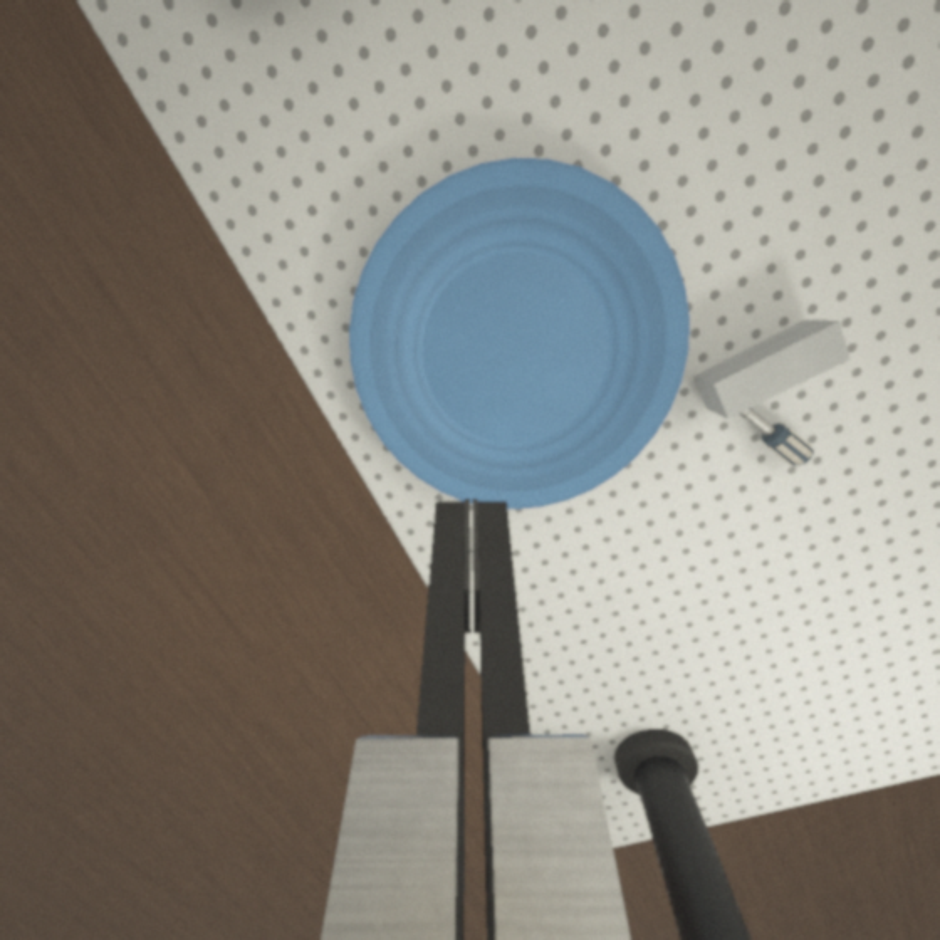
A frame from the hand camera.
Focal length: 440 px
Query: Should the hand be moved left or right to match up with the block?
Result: right
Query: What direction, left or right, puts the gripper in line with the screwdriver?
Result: right
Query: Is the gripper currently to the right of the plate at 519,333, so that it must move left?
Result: no
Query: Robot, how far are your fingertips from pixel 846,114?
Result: 39.3 cm
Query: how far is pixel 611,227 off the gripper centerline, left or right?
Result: right by 10.2 cm
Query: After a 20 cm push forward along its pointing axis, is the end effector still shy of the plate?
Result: yes
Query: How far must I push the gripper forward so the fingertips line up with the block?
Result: 19.4 cm
